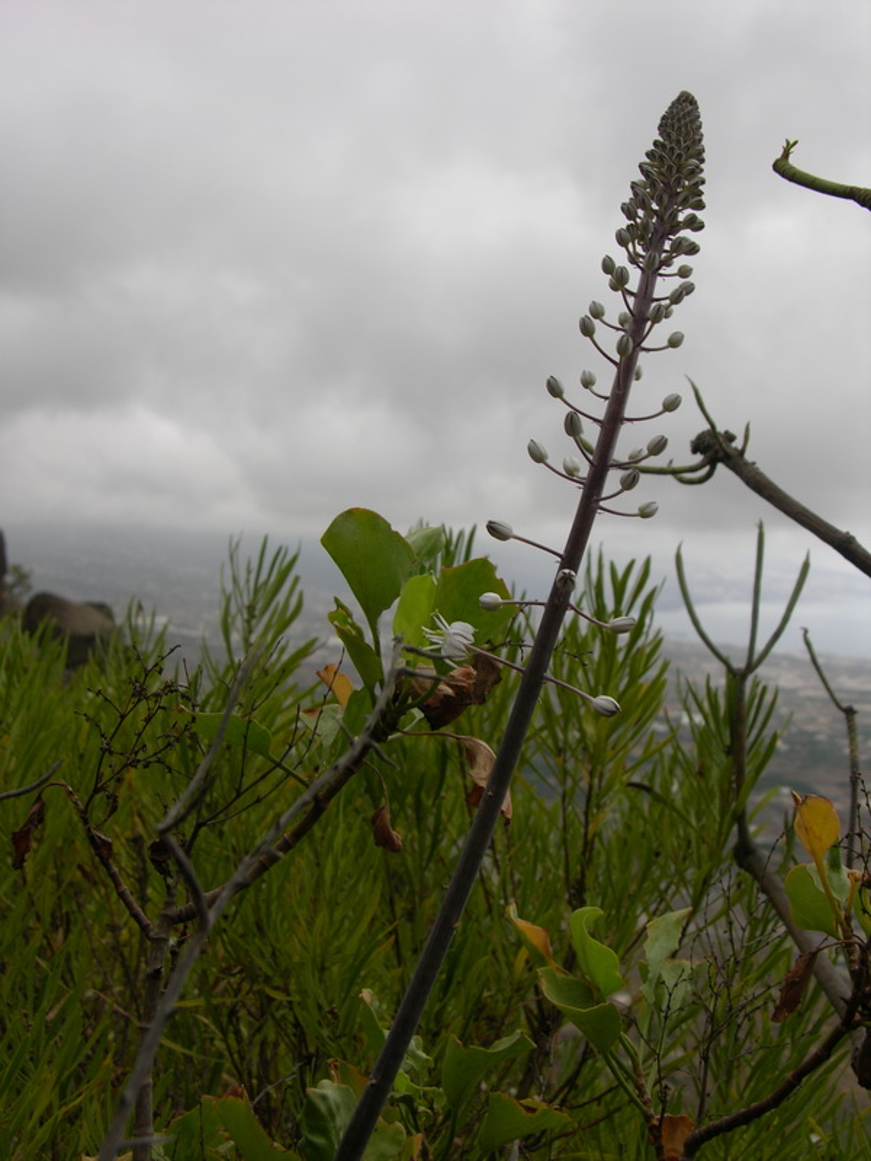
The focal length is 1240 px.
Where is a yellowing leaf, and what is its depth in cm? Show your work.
Pixel: (481, 771)
Edge pixels: (469, 737), (507, 822)
Apparent size = √((507 - 469)² + (822 - 737)²) = 93 px
Real size ≈ 4.4 cm
Depth = focal length · real size / apparent size = 1240 · 4.4 / 93 = 58.7 cm
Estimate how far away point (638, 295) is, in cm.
64.9
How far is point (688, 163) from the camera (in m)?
0.668
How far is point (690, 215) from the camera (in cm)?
66.4
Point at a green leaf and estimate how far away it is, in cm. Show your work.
Pixel: (369, 560)
Edge pixels: (352, 508), (379, 650)
Apparent size = √((379 - 352)² + (650 - 508)²) = 145 px
Real size ≈ 7.2 cm
Depth = focal length · real size / apparent size = 1240 · 7.2 / 145 = 61.6 cm
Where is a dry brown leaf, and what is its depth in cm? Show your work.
Pixel: (458, 690)
Edge pixels: (423, 713), (497, 665)
Apparent size = √((497 - 423)² + (713 - 665)²) = 88 px
Real size ≈ 4.2 cm
Depth = focal length · real size / apparent size = 1240 · 4.2 / 88 = 59.2 cm
